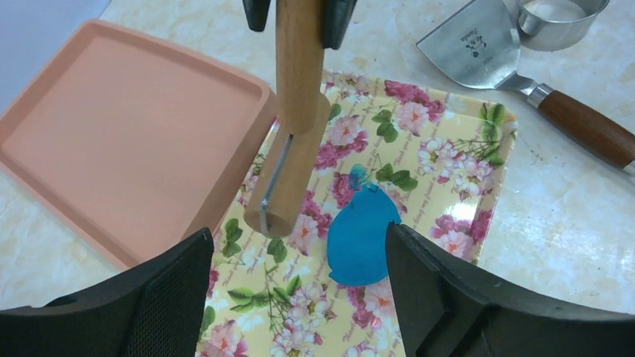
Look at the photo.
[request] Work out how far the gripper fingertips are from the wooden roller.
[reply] 2.7 inches
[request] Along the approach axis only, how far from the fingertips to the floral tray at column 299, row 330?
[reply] 0.7 inches
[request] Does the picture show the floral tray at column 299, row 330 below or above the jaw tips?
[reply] below
